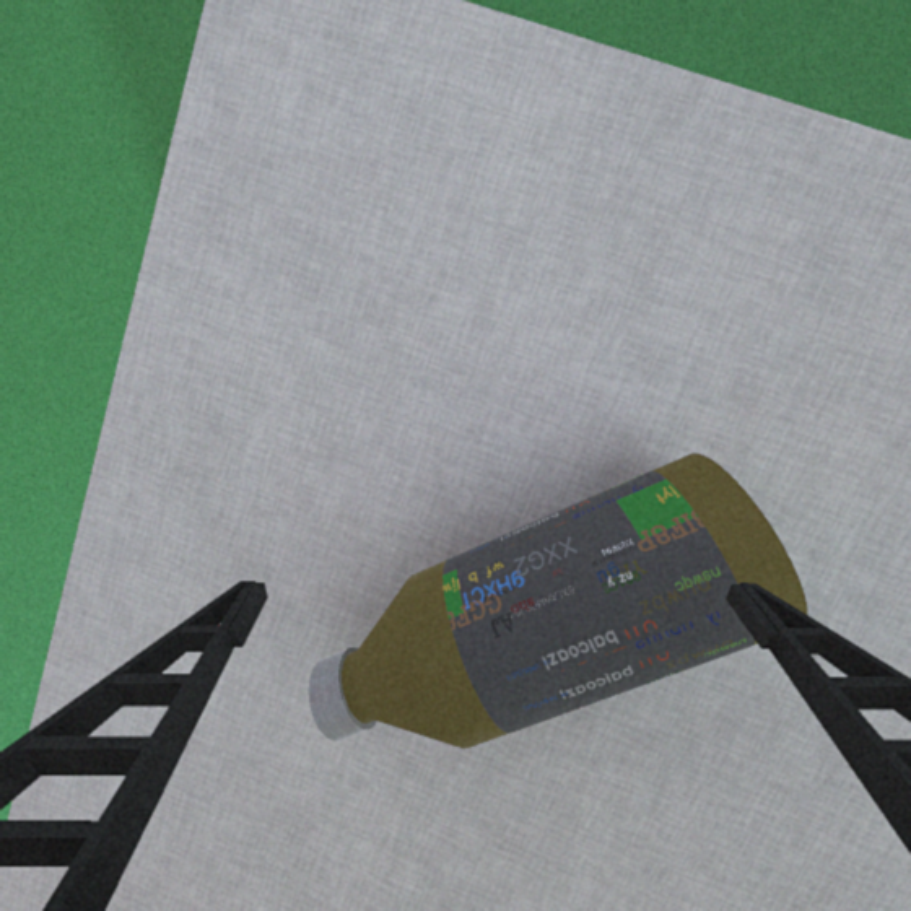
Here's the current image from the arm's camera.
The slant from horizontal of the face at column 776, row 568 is 4°.
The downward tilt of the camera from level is 81°.
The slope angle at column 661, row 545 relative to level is 35°.
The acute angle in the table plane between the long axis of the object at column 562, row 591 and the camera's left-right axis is 26°.
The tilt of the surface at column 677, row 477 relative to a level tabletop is 74°.
